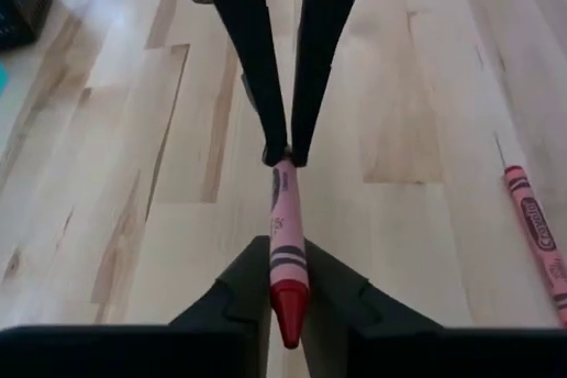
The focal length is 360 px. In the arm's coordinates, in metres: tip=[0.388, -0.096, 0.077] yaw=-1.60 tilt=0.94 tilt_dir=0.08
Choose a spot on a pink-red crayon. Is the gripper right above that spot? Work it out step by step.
Pink-red crayon: pixel (279, 214)
Where the gripper would land: (282, 252)
Gap right in the picture ≈ 0.001 m
Gap up in the picture ≈ 0.007 m
Picture right, in the arm's axes = (cos(yaw), sin(yaw)) = (cos(-1.60), sin(-1.60)) = (-0.029, -1.000)
Picture up, in the arm's axes = (-sin(yaw), cos(yaw)) = (1.000, -0.029)
Move = gap right × picture right + gap up × picture up = 0.001 × (-0.029, -1.000) + 0.007 × (1.000, -0.029) = (0.007, -0.001) m
Goal = tip + move = (0.388, -0.096) + (0.007, -0.001) = (0.395, -0.097) m
Length of the move = √(0.007² + (-0.001)²) = 0.007 m
Lined up (within 0.02 m)? 0.007 < 0.02, so yes
